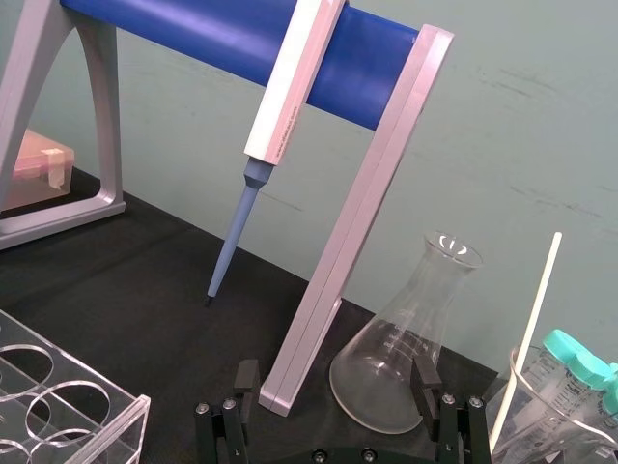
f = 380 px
How far does the point at (x=433, y=164) lie from the point of view of this shot?
(A) 10.7 cm
(B) 61.5 cm
(C) 19.1 cm
(D) 34.3 cm
B
Is the distance from the camera to the point at (x=264, y=266) greater than the distance to the point at (x=219, y=135)?
(A) No
(B) Yes
A
What's the straight distance from the point at (x=219, y=135) over to the point at (x=193, y=428)?
(A) 89.9 cm
(B) 140.0 cm
(C) 57.7 cm
C
How far away from the viewer does the point at (x=221, y=188) sit?
(A) 37.6 cm
(B) 75.6 cm
(C) 26.5 cm
(D) 53.3 cm
B
Depth reading at the point at (x=590, y=425)?
(A) 48.6 cm
(B) 12.0 cm
(C) 24.1 cm
C
what depth is the point at (x=193, y=428) at
(A) 24.8 cm
(B) 71.7 cm
(C) 42.2 cm
A
Straight-line distance, the point at (x=590, y=425) to the point at (x=395, y=151)?
(A) 21.5 cm
(B) 37.1 cm
A
Camera distance of the point at (x=395, y=151)?
(A) 15.1 cm
(B) 23.8 cm
(C) 9.5 cm
(D) 6.0 cm
B
